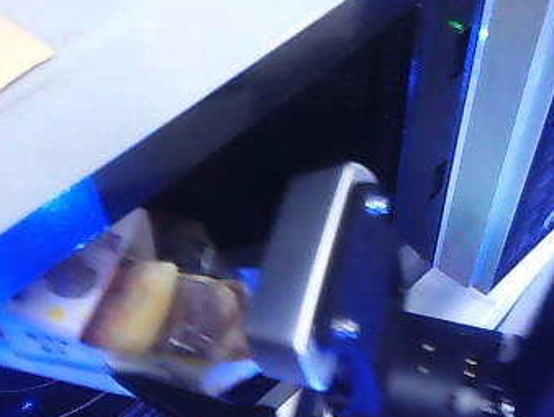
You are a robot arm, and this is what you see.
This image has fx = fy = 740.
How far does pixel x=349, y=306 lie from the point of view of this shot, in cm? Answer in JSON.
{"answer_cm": 22}
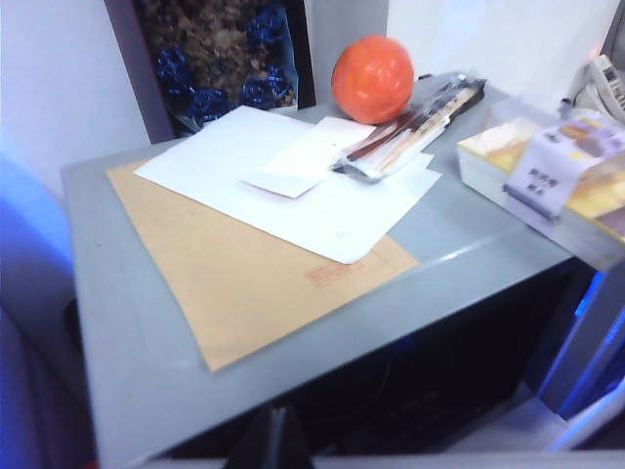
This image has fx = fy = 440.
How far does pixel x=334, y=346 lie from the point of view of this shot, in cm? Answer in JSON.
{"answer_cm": 24}
